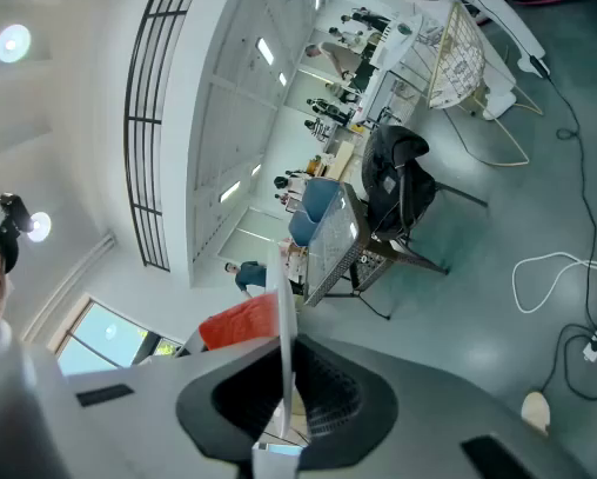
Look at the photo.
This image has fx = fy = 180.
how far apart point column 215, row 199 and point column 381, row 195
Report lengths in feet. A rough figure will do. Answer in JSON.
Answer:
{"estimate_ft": 13}
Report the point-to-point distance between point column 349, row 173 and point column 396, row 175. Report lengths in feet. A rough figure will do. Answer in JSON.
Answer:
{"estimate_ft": 5}
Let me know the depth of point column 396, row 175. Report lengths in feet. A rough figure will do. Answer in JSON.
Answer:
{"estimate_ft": 3}
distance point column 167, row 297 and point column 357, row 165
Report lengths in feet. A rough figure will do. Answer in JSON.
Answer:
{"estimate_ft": 14}
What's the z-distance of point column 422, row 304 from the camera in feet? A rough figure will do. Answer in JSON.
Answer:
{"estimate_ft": 3}
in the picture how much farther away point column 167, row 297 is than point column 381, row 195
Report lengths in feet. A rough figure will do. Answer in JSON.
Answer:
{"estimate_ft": 8}
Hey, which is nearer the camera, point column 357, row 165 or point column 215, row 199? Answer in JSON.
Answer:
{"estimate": "point column 357, row 165"}
